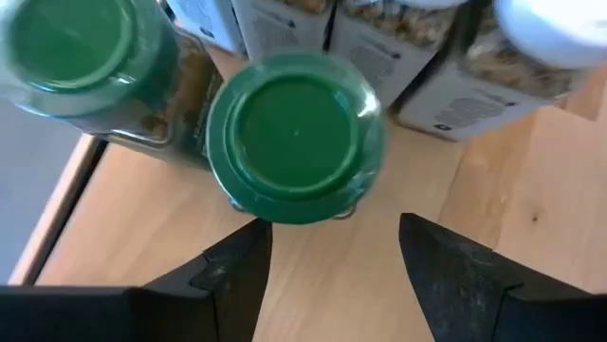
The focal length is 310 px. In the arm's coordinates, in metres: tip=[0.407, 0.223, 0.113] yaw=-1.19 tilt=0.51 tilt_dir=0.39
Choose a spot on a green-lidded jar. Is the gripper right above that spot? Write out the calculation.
Green-lidded jar: pixel (294, 138)
Spot straight below the gripper: (325, 226)
Gap right in the image ~ -0.013 m
Gap up in the image ~ 0.022 m
Image right, in the arm's axes = (cos(yaw), sin(yaw)) = (cos(-1.19), sin(-1.19)) = (0.372, -0.928)
Image up, in the arm's axes = (-sin(yaw), cos(yaw)) = (0.928, 0.372)
Move = gap right * image right + gap up * image up = -0.013 * (0.372, -0.928) + 0.022 * (0.928, 0.372) = (0.016, 0.020) m
Target = tip + move = (0.407, 0.223) + (0.016, 0.020) = (0.423, 0.243) m
Length of the move = sqrt(0.016**2 + 0.020**2) = 0.026 m
Lined up (within 0.02 m)? 0.026 >= 0.02, so no
